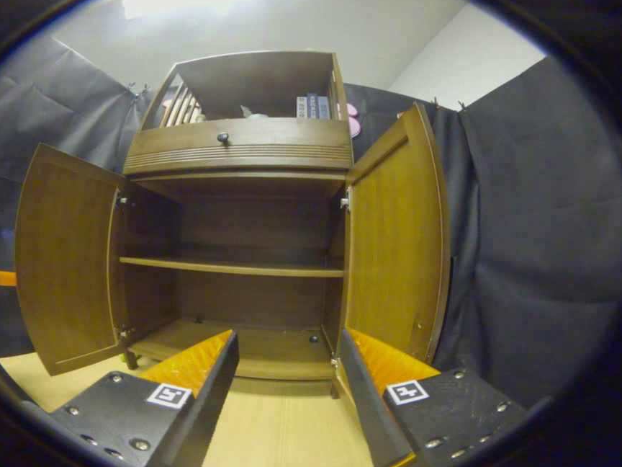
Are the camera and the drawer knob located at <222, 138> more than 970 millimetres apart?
no
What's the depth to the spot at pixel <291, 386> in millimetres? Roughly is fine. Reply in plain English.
Roughly 474 millimetres from the viewpoint.
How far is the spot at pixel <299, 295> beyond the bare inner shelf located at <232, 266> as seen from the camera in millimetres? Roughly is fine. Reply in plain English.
The spot at pixel <299, 295> is 351 millimetres farther back.
